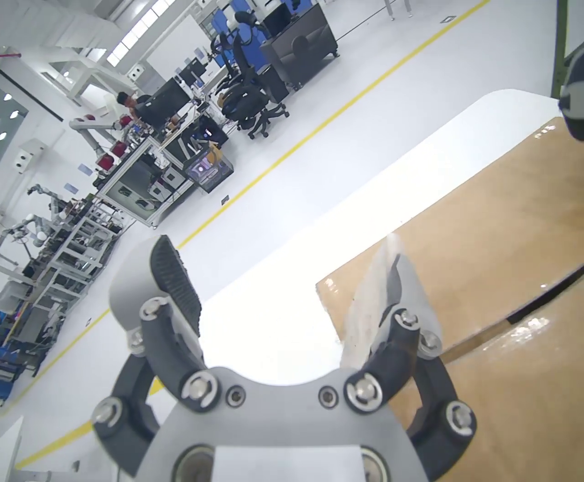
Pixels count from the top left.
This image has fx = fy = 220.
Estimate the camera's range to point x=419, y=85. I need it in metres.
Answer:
1.65
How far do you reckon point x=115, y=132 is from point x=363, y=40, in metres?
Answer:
4.04
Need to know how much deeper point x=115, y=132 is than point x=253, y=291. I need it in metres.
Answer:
2.86
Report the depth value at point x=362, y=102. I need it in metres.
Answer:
1.97
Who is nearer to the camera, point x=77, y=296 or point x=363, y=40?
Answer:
point x=363, y=40
